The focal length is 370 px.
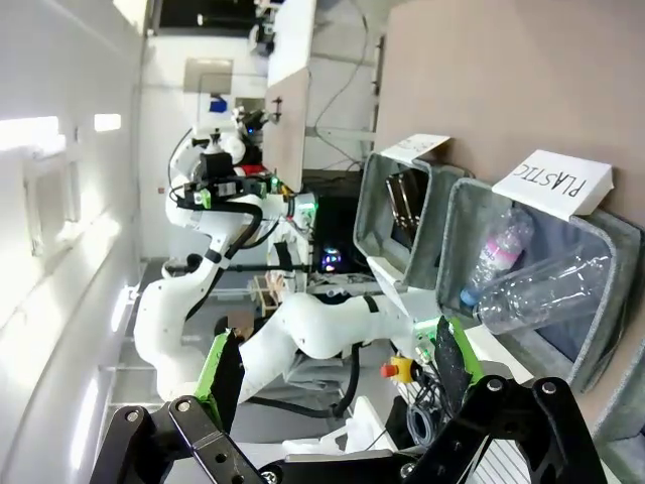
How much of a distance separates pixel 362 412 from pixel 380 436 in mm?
129

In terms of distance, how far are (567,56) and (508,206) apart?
0.239m

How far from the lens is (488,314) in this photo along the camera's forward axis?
1.626ft

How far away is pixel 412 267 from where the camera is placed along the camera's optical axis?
0.589 metres

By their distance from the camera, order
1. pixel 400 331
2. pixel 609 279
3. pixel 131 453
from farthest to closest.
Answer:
pixel 400 331 → pixel 609 279 → pixel 131 453

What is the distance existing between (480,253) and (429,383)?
420 mm

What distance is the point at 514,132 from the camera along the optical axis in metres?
0.491

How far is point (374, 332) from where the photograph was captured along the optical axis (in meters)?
0.810

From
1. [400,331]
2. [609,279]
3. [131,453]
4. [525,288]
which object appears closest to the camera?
[131,453]

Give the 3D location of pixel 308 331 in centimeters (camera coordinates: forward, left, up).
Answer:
(76.1, 1.6, -16.5)

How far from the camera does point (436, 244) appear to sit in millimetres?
574

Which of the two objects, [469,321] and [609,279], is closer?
[609,279]

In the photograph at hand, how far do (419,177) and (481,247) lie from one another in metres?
0.224

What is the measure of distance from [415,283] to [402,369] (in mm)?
375

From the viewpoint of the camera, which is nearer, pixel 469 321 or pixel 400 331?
pixel 469 321

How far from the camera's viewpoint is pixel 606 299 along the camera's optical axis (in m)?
0.280

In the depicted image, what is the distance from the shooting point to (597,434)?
274 mm

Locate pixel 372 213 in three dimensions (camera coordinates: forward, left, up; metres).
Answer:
(0.821, -0.126, 0.089)

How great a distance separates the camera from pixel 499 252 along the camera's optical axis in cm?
47.8

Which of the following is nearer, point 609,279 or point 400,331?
point 609,279

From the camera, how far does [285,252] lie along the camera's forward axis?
73.51 inches

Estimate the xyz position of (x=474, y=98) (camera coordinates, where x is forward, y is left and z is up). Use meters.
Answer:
(0.581, -0.284, 0.278)

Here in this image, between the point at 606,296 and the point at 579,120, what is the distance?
9.45 inches
